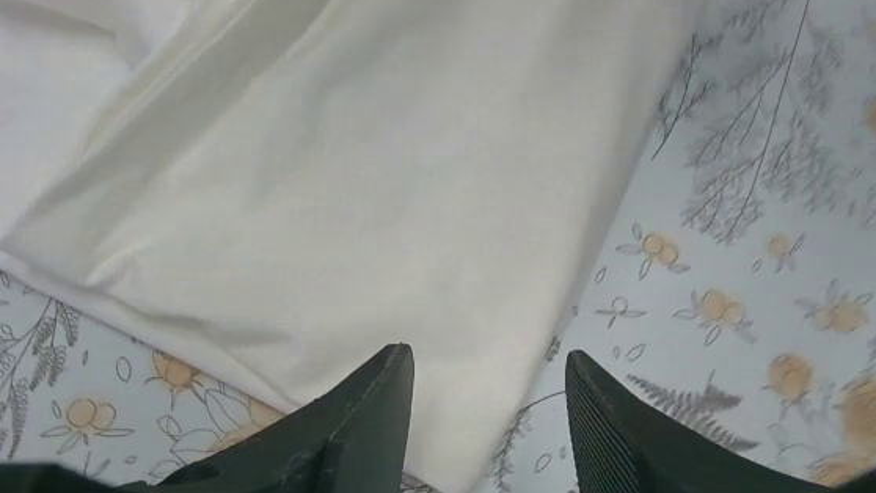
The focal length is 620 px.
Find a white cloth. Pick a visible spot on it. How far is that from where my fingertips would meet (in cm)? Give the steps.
Where the fingertips would meet: at (484, 361), depth ≈ 14.9 cm
White cloth: at (379, 148), depth ≈ 26.6 cm
Forward = object depth - fingertip depth = 26.6 - 14.9 = 11.7 cm
Right of the fingertips ≈ -4.6 cm
Down from the fingertips ≈ -7.8 cm
Straight-line distance = √(forward² + right² + down²) = √(11.7² + (-4.6)² + (-7.8)²) = 14.8 cm
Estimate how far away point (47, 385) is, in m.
0.233
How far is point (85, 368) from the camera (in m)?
0.235
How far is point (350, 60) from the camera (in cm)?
25.7
